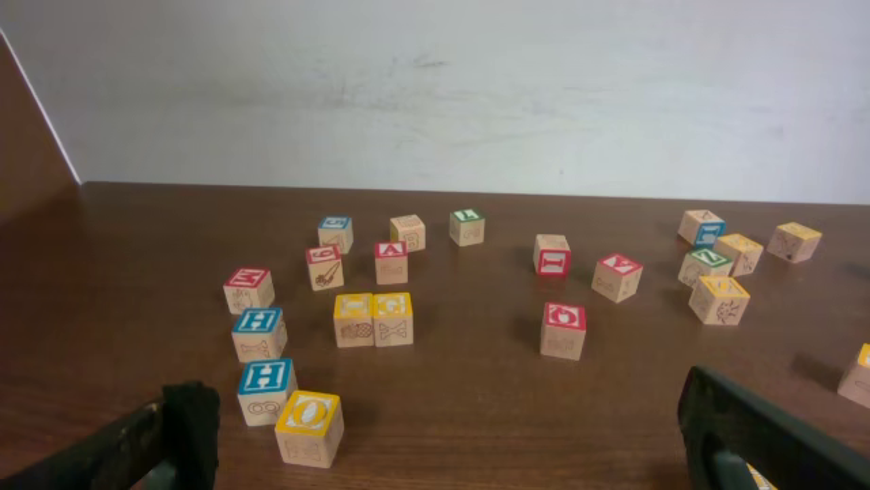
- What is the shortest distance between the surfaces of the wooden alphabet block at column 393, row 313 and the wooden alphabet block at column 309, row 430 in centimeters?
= 8.1
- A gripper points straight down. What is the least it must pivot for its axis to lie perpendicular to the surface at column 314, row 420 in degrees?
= 3
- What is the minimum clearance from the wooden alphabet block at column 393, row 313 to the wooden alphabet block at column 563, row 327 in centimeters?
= 10.2
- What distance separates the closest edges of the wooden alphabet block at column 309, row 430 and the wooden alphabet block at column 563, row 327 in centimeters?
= 16.3
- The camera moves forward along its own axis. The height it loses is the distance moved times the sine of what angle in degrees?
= 29
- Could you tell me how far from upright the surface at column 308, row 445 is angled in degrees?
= 0
